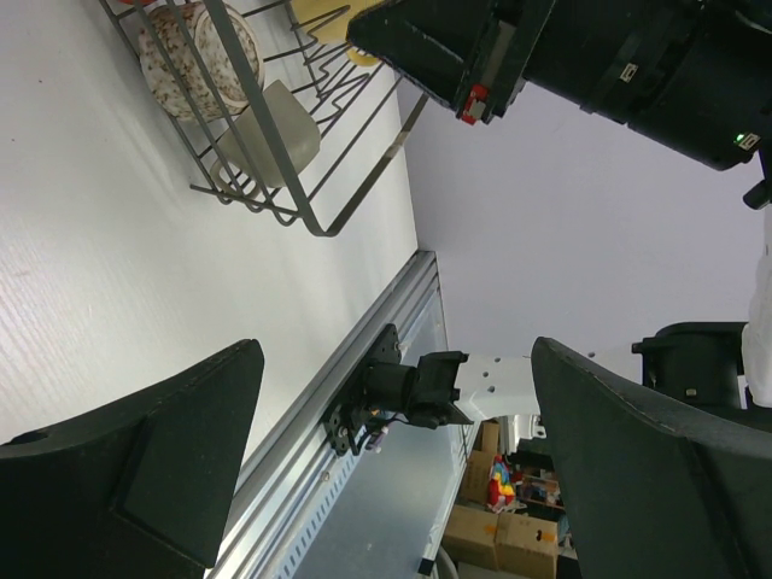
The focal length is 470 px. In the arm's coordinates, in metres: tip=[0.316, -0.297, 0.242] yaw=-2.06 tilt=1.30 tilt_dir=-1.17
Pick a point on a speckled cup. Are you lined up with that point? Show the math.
Speckled cup: at (162, 83)
Spot straight below the gripper: (2, 324)
Offset right in the image ~ 0.069 m
Offset up in the image ~ 0.143 m
Image right, in the arm's axes = (cos(yaw), sin(yaw)) = (cos(-2.06), sin(-2.06)) = (-0.470, -0.883)
Image up, in the arm's axes = (-sin(yaw), cos(yaw)) = (0.883, -0.470)
Move = offset right * image right + offset up * image up = 0.069 * (-0.470, -0.883) + 0.143 * (0.883, -0.470) = (0.094, -0.128) m
Goal = tip + move = (0.316, -0.297) + (0.094, -0.128) = (0.410, -0.425) m
Distance to move = sqrt(0.094**2 + (-0.128)**2) = 0.159 m
Lined up (within 0.02 m)? 0.159 >= 0.02, so no
